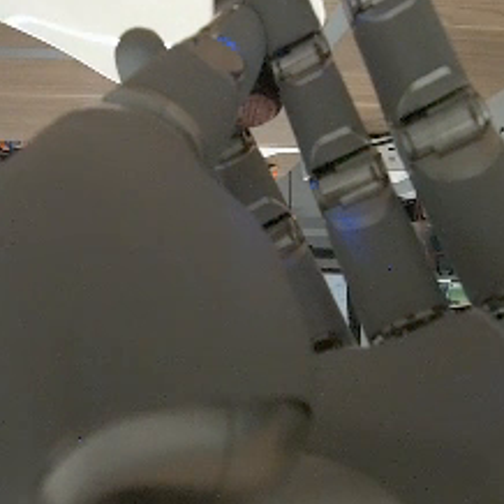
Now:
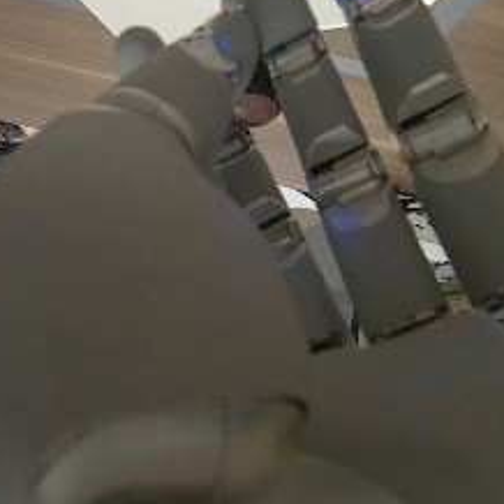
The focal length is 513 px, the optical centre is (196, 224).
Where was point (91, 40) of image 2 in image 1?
[74, 75]
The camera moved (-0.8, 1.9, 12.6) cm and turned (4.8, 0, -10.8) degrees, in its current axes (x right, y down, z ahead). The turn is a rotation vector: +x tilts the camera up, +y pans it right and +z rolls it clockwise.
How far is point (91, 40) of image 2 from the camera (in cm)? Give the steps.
Same point in image 1: (74, 75)
Lens distortion: small, but non-square pixels can throw off triangulation
Estimated depth ≈ 39.7 cm
